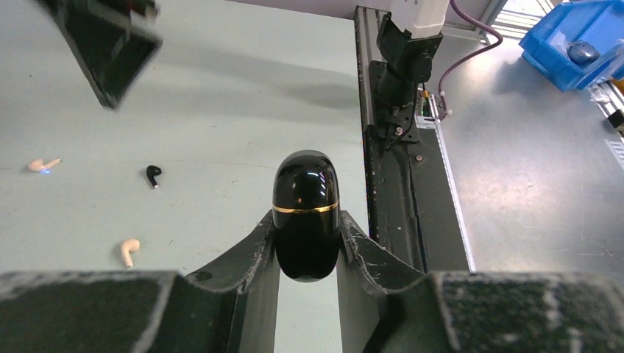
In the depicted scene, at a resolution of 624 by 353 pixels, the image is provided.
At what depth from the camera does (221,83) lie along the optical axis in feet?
1.747

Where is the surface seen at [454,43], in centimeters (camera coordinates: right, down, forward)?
(31.3, -29.8, 70.3)

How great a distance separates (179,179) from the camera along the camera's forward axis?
16.52 inches

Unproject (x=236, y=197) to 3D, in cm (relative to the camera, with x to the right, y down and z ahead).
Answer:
(-10.2, 2.7, 41.7)

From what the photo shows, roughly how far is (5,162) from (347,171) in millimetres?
446

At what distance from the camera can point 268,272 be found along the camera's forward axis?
79 millimetres

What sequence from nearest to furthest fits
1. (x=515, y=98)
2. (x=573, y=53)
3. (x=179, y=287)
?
(x=179, y=287), (x=515, y=98), (x=573, y=53)

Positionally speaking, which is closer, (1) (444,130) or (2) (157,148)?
(2) (157,148)

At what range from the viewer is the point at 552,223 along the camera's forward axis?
1.510 feet

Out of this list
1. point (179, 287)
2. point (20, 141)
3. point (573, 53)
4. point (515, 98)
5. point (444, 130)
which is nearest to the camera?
point (179, 287)

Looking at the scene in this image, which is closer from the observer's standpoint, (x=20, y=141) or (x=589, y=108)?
(x=20, y=141)

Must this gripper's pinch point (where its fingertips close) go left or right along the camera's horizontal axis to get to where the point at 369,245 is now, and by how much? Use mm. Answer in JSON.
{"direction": "right", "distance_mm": 18}

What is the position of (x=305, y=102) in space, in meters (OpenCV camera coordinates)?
(-0.016, -0.126, 0.536)

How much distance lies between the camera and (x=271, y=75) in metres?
0.562

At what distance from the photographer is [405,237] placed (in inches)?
16.32

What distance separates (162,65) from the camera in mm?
538

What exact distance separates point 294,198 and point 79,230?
1.243 ft

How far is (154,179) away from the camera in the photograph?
1.347 feet

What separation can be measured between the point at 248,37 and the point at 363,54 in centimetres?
22.8

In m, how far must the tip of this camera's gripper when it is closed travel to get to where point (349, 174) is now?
0.321

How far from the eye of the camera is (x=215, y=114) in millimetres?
493

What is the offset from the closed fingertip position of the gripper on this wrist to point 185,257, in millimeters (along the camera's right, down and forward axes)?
(-147, 73, 215)

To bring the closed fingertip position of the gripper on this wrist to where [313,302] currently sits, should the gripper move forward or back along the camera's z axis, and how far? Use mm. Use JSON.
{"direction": "forward", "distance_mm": 204}

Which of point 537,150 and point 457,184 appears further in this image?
point 537,150

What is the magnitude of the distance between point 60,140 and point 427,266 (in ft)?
1.684

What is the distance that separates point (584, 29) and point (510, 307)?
0.997m

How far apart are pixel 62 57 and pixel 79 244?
0.348 metres
